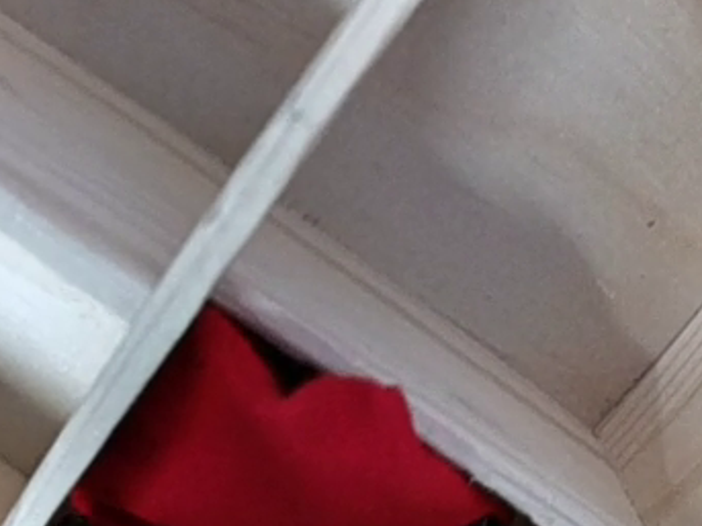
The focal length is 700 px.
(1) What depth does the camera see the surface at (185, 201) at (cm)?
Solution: 8.2 cm
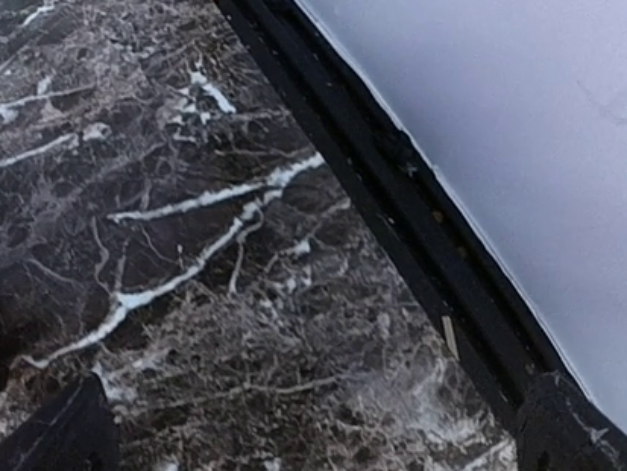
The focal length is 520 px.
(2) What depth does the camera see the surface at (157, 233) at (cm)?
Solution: 25.5 cm
